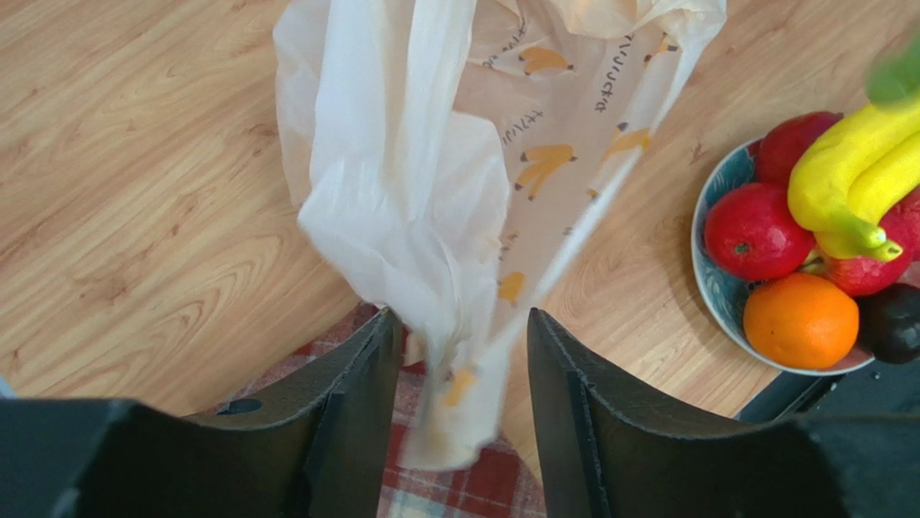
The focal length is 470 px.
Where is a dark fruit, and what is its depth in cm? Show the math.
Location: (889, 308)
Opposite edges: (888, 287), (888, 363)
Apparent span = 363 - 287 = 76 px
Real span ≈ 6.1 cm
Depth = focal length * real span / apparent span = 470 * 6.1 / 76 = 37.7 cm
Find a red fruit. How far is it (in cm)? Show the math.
Location: (758, 243)
Opposite edges: (729, 192), (779, 276)
Apparent span = sqrt((779 - 729)^2 + (276 - 192)^2) = 98 px
Real span ≈ 7.6 cm
Depth = focal length * real span / apparent span = 470 * 7.6 / 98 = 36.4 cm
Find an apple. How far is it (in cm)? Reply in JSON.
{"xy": [861, 275], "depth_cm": 35.4}
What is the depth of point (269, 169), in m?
0.409
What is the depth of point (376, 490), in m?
0.115
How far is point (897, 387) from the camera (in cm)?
42.1
